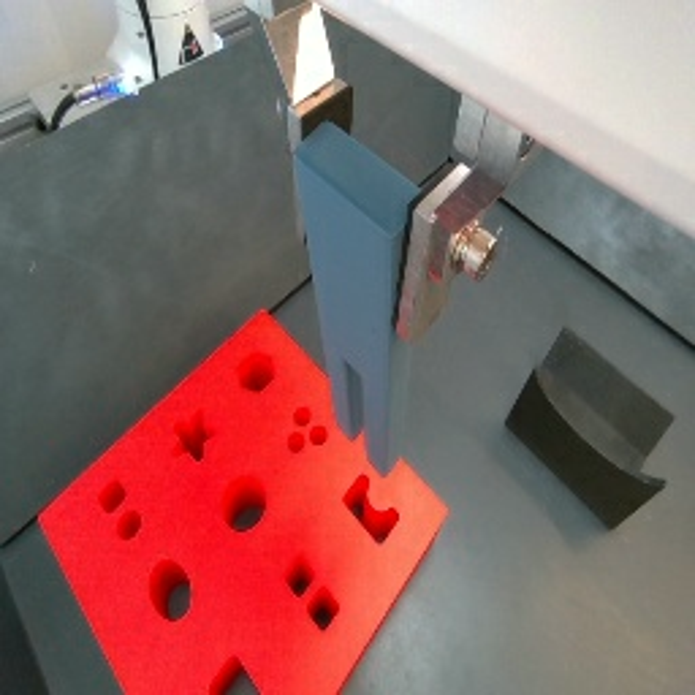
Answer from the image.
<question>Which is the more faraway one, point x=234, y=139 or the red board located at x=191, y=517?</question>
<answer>Point x=234, y=139.</answer>
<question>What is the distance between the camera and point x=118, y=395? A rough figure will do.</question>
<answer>~40 centimetres.</answer>
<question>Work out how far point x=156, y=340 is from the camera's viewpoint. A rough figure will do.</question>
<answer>~41 centimetres.</answer>
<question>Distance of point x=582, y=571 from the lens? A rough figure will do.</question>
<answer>~37 centimetres.</answer>
